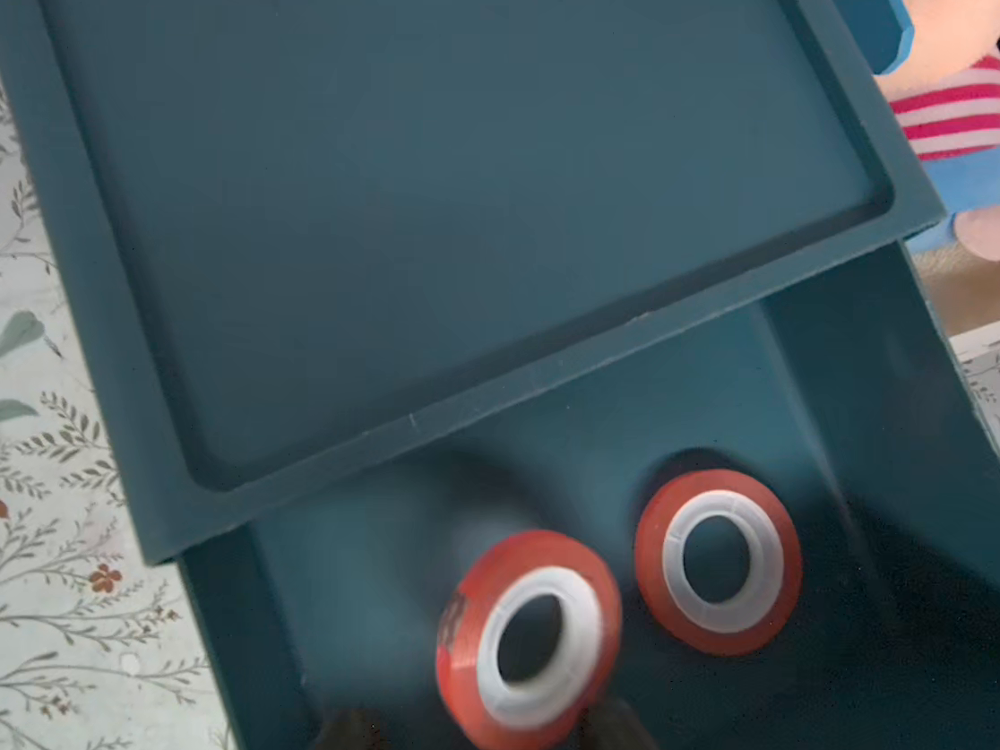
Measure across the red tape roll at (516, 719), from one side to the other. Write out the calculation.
Actual span ≈ 4.8 cm
Opposite edges: (453, 600), (601, 689)
Span in the image = √((601 - 453)² + (689 - 600)²) = 173 px
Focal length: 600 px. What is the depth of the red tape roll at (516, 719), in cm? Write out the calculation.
Depth = focal length × actual span / span in the image = 600 × 4.8 / 173 = 16.6 cm
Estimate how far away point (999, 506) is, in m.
0.15
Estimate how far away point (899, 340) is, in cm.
16.2
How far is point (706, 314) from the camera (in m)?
0.13
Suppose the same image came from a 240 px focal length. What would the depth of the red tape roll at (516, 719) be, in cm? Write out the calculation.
Depth = focal length × actual span / span in the image = 240 × 4.8 / 173 = 6.7 cm
